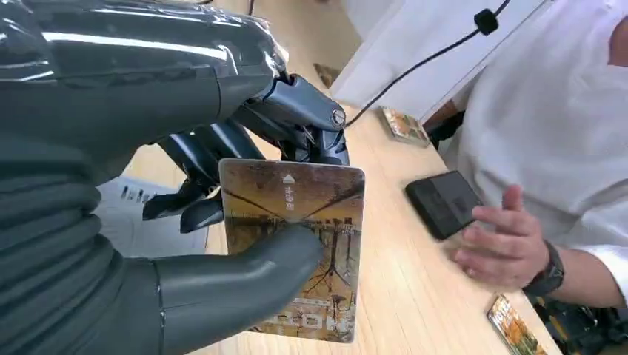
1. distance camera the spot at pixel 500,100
around 53.7 centimetres
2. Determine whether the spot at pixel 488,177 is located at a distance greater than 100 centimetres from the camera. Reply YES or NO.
NO
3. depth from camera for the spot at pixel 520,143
around 50.9 centimetres
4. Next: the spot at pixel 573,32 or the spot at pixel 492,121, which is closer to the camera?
the spot at pixel 573,32
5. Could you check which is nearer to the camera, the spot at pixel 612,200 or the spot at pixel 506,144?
the spot at pixel 612,200
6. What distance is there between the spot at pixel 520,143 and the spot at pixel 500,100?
around 8.3 centimetres
